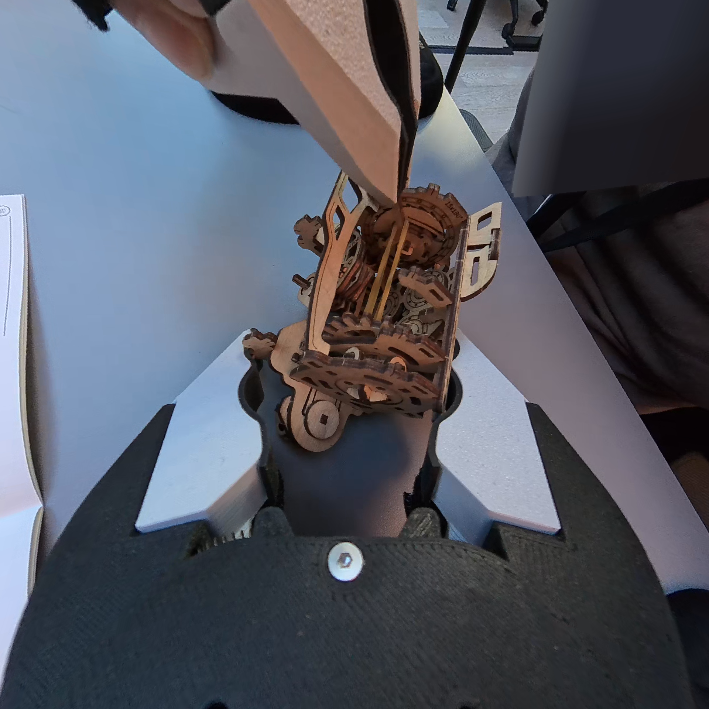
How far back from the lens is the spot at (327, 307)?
9.7 centimeters.
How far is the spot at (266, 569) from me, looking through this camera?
4.9 centimeters.
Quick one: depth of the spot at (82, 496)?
11.7 centimeters.
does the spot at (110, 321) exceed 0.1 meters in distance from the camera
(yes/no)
Yes.
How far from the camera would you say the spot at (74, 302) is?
14.0 centimeters.
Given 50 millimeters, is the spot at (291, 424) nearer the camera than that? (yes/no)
No.
